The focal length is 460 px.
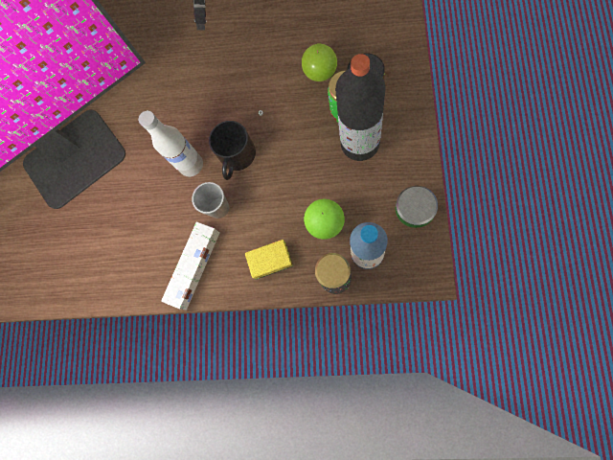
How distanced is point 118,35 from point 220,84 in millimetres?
263

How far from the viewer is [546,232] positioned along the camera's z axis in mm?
1603

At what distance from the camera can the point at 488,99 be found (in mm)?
1740

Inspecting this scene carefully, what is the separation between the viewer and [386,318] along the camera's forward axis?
1.596 meters

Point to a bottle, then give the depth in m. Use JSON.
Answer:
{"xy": [171, 145], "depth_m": 0.924}

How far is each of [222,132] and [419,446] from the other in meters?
0.768

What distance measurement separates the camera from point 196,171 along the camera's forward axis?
1.056 m

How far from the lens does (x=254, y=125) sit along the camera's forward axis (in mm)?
1081

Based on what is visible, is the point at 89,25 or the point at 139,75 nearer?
the point at 89,25

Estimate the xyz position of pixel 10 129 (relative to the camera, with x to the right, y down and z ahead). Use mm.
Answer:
(-591, -200, 922)

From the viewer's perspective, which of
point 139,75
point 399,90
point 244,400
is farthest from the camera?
point 139,75

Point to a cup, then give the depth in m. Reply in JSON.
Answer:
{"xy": [210, 200], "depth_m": 1.035}

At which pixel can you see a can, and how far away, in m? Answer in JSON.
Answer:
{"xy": [416, 206], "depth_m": 0.957}

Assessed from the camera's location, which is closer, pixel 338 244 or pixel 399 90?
pixel 338 244

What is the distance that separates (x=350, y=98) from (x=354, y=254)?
0.928 feet

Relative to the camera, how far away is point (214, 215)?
988mm

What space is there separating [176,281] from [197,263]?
5.8 cm

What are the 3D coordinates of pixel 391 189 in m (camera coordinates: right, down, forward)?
(0.185, -0.089, 1.008)

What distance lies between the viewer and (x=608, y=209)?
1.598m

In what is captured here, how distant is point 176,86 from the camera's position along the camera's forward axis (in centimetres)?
112.8
